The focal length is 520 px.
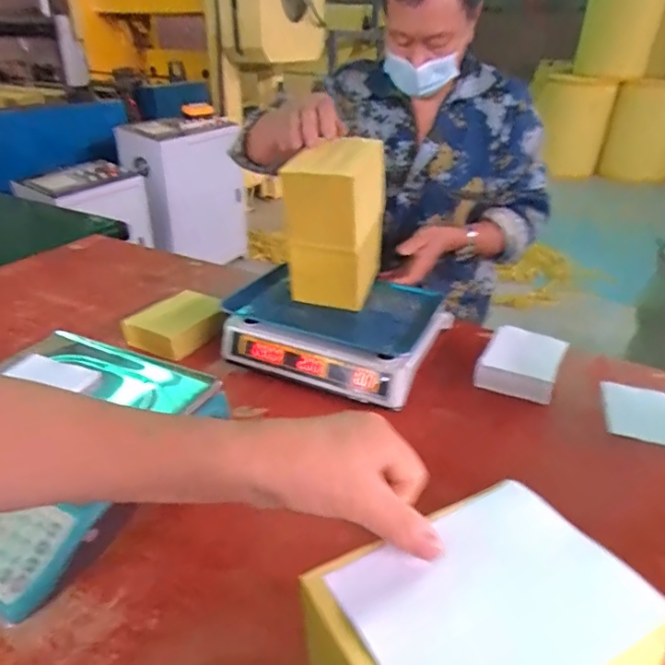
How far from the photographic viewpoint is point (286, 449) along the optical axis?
286 millimetres

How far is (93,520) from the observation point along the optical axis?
50.9 centimetres

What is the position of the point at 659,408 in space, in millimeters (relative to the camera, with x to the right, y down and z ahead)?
(499, 116, 794)

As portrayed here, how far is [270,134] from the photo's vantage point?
98.0 centimetres

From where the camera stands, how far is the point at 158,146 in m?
2.326

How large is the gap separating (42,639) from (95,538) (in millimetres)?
92

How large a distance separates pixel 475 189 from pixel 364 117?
276 millimetres

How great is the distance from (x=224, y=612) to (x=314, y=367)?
1.237 feet

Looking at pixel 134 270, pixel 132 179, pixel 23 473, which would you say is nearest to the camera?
pixel 23 473

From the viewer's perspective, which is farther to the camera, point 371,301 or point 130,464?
point 371,301

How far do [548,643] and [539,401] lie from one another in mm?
577

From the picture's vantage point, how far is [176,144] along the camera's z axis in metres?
2.404

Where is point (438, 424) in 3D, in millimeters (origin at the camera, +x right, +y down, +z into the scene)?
(158, 136, 770)

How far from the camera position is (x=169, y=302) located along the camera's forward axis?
98.2 cm

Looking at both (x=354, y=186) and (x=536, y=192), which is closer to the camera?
(x=354, y=186)

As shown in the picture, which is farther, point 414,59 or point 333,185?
point 414,59

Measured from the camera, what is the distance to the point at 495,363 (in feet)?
2.721

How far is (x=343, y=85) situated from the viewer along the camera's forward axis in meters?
1.072

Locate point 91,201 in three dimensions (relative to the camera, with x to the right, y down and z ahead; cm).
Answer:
(-104.0, -56.7, 224.7)

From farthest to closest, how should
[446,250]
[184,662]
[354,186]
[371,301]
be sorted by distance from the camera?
[446,250] > [371,301] > [354,186] > [184,662]

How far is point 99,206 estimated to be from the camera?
7.598 ft

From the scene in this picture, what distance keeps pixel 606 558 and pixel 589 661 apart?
55mm

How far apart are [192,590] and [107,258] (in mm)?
899
